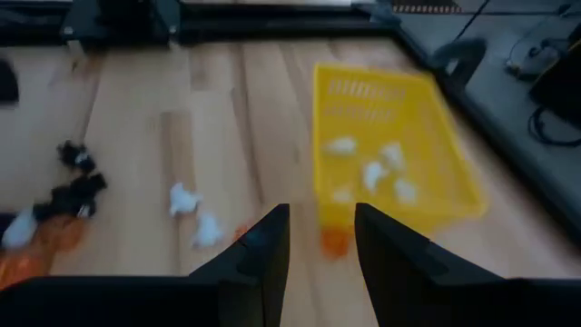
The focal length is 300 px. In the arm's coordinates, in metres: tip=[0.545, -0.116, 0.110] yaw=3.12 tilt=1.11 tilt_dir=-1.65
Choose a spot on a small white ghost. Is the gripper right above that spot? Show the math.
Small white ghost: pixel (184, 200)
Where the gripper would land: (289, 310)
Offset right in the image ≈ -0.083 m
Offset up in the image ≈ 0.070 m
Image right, in the arm's axes = (cos(yaw), sin(yaw)) = (cos(3.12), sin(3.12)) = (-1.000, 0.022)
Image up, in the arm's axes = (-sin(yaw), cos(yaw)) = (-0.022, -1.000)
Move = offset right · image right + offset up · image up = -0.083 · (-1.000, 0.022) + 0.070 · (-0.022, -1.000) = (0.081, -0.072) m
New position = tip + move = (0.545, -0.116) + (0.081, -0.072) = (0.626, -0.188) m
Distance to move = √(0.081² + (-0.072)²) = 0.108 m
Lined up (within 0.02 m)? 0.108 ≥ 0.02, so no
